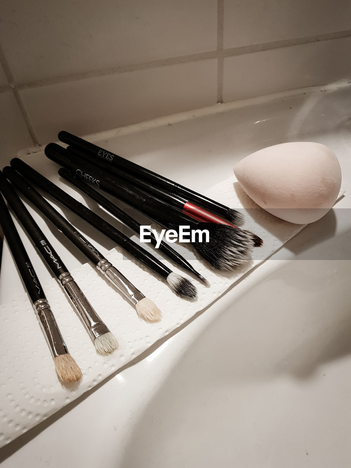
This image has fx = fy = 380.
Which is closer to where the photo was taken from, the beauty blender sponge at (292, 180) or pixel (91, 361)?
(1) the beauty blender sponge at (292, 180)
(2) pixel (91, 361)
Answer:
2
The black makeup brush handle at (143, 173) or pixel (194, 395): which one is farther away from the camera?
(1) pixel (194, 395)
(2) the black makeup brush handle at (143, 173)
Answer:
2
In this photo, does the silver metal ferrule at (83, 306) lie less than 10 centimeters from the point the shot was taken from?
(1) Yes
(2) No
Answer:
2
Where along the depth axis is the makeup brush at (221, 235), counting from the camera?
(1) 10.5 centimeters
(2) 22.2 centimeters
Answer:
2
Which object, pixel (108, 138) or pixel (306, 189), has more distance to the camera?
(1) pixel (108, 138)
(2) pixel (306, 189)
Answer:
1
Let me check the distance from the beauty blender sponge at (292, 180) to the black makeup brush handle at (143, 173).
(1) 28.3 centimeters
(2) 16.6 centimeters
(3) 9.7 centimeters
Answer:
3
